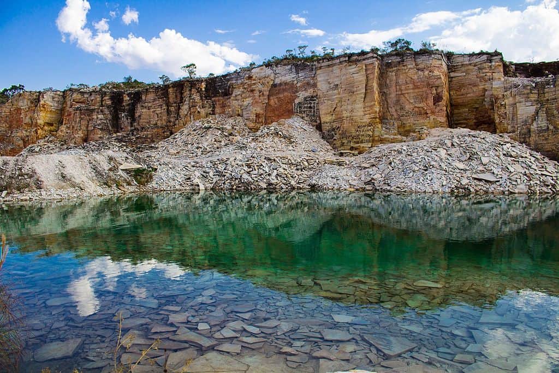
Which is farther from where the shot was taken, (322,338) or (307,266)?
(307,266)

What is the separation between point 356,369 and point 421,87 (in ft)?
69.4

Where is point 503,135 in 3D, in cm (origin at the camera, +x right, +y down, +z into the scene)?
(1108, -254, 1905)

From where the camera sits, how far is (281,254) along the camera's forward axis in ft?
23.6

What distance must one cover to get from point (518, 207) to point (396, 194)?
4851 millimetres

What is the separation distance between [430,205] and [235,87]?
61.2ft

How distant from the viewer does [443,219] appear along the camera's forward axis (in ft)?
34.2

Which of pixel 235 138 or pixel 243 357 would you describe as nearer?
pixel 243 357

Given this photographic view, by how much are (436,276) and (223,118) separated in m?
24.1

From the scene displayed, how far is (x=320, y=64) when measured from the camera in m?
24.1

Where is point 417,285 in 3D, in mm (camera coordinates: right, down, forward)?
(1871, 1341, 5215)

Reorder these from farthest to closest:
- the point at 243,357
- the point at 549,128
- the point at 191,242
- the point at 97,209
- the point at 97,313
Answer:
the point at 549,128 → the point at 97,209 → the point at 191,242 → the point at 97,313 → the point at 243,357

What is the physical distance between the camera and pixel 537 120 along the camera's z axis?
61.7 ft

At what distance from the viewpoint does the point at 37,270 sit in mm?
6301

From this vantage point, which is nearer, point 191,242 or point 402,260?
point 402,260

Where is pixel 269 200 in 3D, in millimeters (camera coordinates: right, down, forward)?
(-395, 564, 15867)

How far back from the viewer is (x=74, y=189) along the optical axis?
19016mm

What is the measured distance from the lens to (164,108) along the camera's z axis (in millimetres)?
29625

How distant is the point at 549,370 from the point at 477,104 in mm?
21141

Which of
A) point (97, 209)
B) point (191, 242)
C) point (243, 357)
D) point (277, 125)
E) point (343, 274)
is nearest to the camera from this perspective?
point (243, 357)

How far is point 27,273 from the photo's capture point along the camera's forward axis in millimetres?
6125

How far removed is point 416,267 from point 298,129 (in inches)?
741

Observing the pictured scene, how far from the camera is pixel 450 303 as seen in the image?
14.9ft
